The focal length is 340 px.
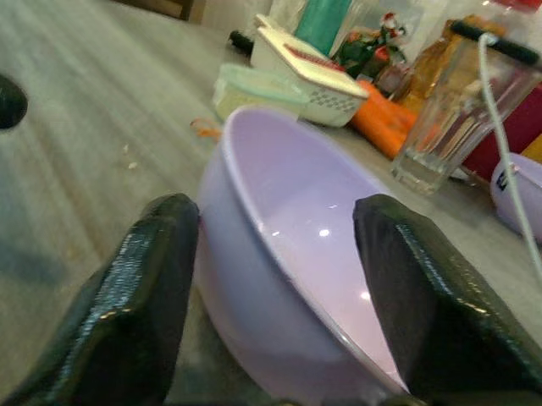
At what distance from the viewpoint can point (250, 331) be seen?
0.092 m

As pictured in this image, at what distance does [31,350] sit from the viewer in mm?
117

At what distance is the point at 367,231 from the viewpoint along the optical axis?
0.090 m

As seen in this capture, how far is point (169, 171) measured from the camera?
0.746 feet

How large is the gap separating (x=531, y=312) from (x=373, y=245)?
0.254 m

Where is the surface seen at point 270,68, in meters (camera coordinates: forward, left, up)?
(0.478, 0.000, 0.182)

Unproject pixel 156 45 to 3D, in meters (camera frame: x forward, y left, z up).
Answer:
(0.450, 0.151, 0.203)

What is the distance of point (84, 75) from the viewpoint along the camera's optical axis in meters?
0.301

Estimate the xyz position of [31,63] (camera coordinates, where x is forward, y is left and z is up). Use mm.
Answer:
(284, 200, 113)

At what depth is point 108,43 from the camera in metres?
0.392

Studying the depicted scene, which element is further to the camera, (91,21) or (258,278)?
(91,21)

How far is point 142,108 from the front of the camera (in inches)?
11.32

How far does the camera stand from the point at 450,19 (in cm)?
59.1

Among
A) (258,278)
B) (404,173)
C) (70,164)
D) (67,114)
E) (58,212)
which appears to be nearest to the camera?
(258,278)

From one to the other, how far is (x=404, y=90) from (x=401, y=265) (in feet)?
1.923

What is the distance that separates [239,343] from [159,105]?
0.257 meters

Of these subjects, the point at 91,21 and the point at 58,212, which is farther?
the point at 91,21

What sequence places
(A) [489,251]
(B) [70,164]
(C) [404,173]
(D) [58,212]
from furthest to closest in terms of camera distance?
(C) [404,173] > (A) [489,251] > (B) [70,164] > (D) [58,212]

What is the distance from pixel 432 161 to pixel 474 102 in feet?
0.235

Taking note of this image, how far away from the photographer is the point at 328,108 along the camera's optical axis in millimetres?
399

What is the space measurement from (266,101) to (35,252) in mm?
217

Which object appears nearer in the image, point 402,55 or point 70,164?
point 70,164

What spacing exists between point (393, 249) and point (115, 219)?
0.148 m
